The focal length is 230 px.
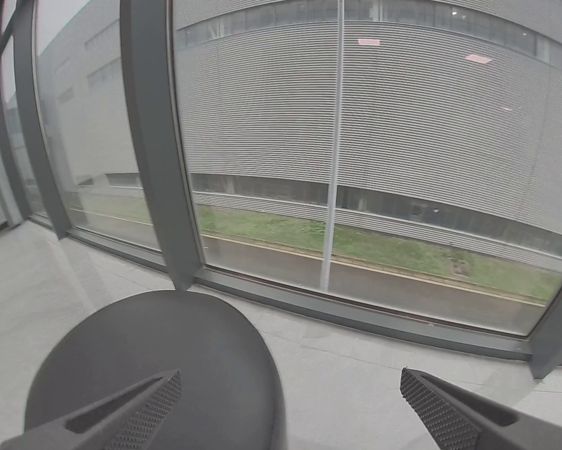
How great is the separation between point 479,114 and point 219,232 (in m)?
0.92

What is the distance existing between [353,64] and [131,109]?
2.072 ft

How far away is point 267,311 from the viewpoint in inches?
33.09

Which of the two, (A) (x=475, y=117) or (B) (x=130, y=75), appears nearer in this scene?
(A) (x=475, y=117)

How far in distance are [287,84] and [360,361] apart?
839 mm

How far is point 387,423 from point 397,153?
713mm

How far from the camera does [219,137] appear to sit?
744mm

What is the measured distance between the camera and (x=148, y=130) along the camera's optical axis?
65.4cm

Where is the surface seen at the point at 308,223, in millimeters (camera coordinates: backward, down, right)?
(-755, -6, 90)

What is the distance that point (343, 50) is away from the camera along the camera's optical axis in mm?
516

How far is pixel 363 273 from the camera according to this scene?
2.464 ft

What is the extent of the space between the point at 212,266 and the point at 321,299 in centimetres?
50.1

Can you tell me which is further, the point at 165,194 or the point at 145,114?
the point at 165,194

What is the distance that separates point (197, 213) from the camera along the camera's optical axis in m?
0.91

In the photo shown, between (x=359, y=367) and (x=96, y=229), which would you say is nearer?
(x=359, y=367)

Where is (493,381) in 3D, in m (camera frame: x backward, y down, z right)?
(-0.478, 0.486, 0.697)

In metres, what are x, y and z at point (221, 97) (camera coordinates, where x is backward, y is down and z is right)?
(-0.681, -0.398, -0.182)

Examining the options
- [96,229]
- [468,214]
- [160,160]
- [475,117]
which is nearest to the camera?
[475,117]

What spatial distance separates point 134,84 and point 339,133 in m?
0.60

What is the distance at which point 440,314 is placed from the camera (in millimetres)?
685

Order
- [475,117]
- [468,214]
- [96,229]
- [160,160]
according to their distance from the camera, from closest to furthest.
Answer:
[475,117] < [468,214] < [160,160] < [96,229]

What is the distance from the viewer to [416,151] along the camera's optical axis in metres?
0.55

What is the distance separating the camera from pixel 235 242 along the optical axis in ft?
2.99
